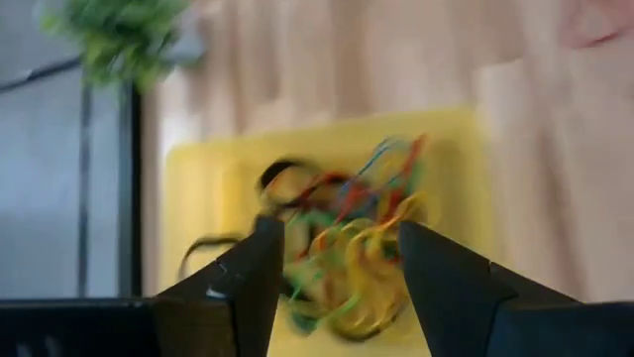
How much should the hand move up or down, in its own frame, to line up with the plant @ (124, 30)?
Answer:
up 0.083 m
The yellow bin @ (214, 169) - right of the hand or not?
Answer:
no
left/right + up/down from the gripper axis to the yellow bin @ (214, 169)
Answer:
left 0.121 m and down 0.047 m
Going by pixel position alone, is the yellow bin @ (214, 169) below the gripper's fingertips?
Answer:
no
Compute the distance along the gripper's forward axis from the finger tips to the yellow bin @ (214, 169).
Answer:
0.222 m
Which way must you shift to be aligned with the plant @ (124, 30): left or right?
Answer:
left
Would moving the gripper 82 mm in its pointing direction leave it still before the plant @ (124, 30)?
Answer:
yes
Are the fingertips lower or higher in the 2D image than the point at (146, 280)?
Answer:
higher
